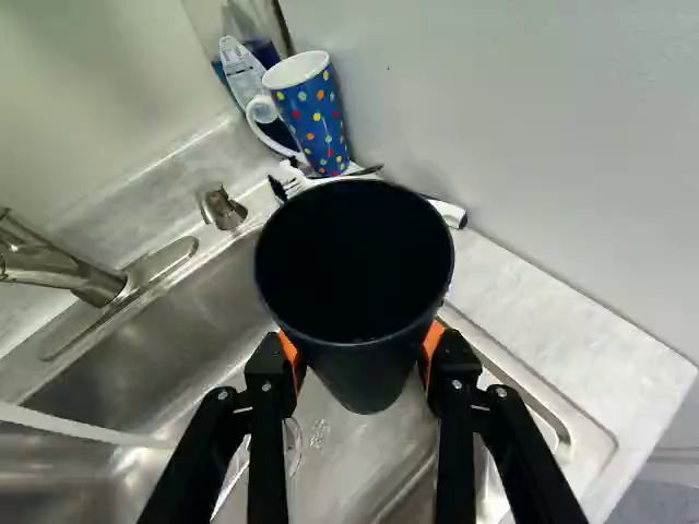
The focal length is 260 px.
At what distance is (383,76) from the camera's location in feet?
0.895

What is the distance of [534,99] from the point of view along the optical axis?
0.577 ft

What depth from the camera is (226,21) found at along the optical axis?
30.9 cm

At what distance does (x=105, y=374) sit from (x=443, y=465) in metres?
0.499

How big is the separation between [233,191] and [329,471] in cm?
48.1

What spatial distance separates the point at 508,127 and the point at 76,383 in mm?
600

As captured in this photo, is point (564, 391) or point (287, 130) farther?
point (287, 130)

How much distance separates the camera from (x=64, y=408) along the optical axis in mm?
355

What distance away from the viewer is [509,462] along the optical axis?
3.99 inches

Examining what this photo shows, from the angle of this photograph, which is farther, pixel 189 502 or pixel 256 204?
pixel 256 204

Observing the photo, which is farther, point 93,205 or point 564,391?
point 93,205

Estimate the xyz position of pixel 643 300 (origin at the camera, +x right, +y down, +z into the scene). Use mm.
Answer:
(227, 22, 201)

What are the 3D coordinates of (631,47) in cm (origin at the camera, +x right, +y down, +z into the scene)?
(13.8, -11.5, 12.3)

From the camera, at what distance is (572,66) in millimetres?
148

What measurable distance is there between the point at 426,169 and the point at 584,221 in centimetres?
16.9

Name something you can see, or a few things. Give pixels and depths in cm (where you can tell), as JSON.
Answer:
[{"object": "dotted blue mug", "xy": [315, 117], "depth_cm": 32.9}, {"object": "cup", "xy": [360, 376]}]

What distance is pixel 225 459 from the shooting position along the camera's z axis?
0.370 feet

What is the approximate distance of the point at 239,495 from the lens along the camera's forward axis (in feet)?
1.301
